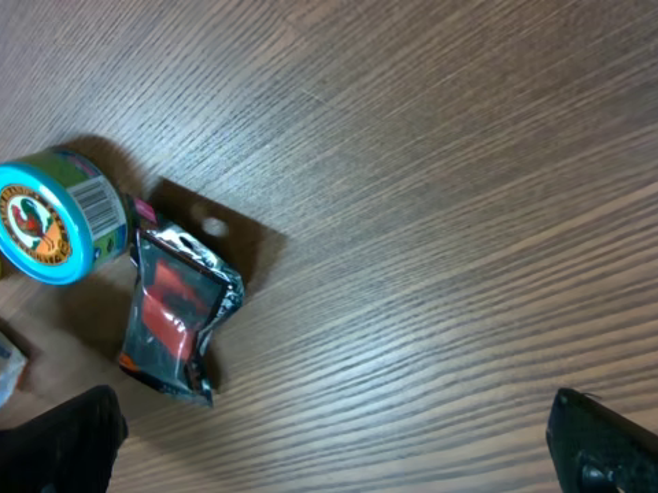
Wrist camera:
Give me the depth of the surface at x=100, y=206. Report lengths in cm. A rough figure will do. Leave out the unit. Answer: 24
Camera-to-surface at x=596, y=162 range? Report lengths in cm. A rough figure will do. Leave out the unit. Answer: 17
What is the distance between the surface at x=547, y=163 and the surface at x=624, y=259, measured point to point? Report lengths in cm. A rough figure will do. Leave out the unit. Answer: 5
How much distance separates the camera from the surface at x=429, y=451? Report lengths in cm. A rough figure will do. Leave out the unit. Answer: 27
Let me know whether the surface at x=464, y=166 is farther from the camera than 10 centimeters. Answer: Yes
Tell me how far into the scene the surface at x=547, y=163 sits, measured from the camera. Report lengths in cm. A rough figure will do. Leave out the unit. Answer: 17
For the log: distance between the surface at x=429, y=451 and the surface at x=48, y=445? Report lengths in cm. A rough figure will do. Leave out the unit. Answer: 24
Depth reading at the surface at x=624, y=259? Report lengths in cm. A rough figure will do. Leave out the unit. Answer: 18
